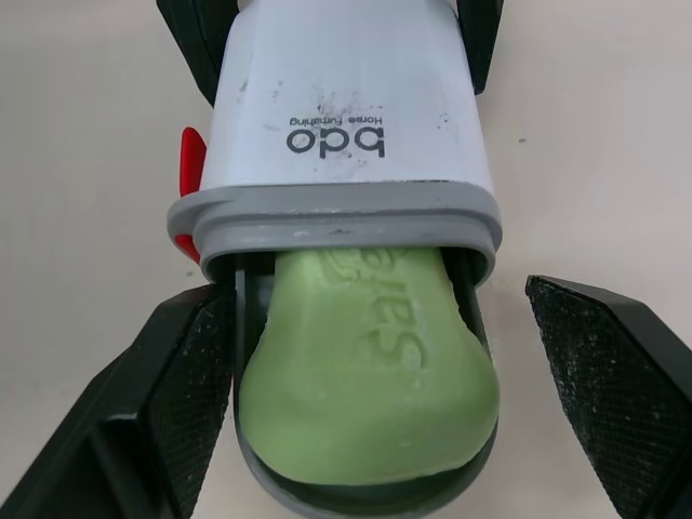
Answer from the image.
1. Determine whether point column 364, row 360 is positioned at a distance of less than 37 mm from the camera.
nope
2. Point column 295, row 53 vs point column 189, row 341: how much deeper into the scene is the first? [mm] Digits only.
27
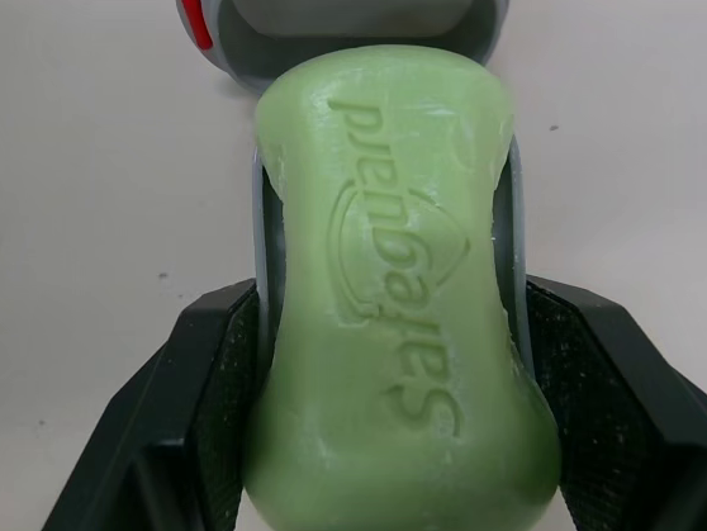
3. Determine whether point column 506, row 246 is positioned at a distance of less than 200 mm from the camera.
yep
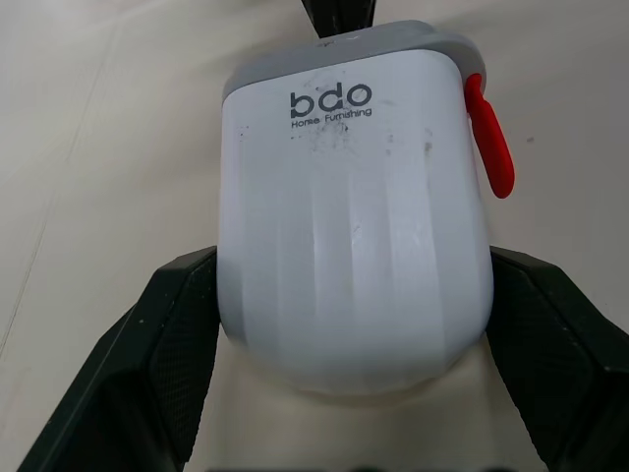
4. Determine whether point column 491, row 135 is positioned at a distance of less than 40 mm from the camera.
nope
